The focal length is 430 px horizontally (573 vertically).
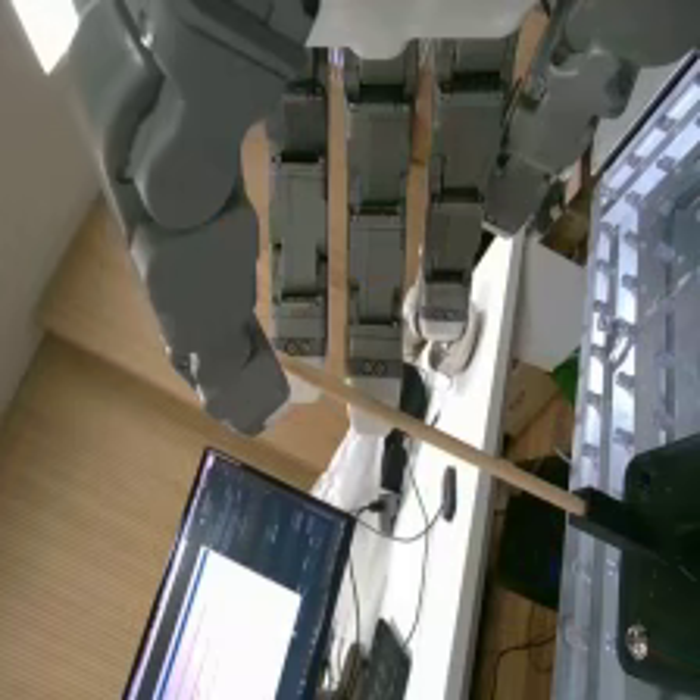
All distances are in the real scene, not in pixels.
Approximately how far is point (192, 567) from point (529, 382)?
1.477 meters

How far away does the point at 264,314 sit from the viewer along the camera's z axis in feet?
8.451

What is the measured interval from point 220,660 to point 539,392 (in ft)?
4.908

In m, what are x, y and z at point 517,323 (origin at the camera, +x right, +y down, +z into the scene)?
(0.248, -0.029, 0.652)

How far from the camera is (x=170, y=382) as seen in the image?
2411 millimetres

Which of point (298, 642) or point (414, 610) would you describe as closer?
point (414, 610)

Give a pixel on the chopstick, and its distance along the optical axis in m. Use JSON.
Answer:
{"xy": [467, 451], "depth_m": 0.158}

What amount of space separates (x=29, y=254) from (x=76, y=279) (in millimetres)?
258

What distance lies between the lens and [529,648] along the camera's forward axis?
1440mm

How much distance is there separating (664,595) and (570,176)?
1.973m

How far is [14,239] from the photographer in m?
2.163

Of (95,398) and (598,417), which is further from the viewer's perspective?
(95,398)

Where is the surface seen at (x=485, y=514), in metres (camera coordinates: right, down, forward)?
(0.163, 0.155, 0.530)

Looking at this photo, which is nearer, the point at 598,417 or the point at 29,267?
the point at 598,417

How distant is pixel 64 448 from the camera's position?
2368 millimetres

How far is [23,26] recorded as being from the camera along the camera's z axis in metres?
1.859

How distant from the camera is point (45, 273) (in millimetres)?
2434

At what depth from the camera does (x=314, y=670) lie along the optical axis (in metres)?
0.774
